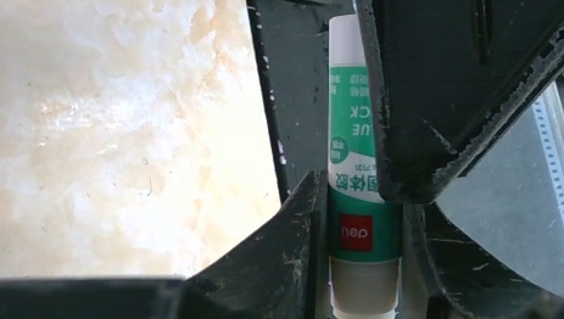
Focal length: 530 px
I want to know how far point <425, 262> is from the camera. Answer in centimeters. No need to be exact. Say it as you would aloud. Nine centimetres
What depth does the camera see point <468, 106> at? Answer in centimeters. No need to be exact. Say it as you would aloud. Ten centimetres
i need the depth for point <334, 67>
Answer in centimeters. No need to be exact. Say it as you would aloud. Thirteen centimetres
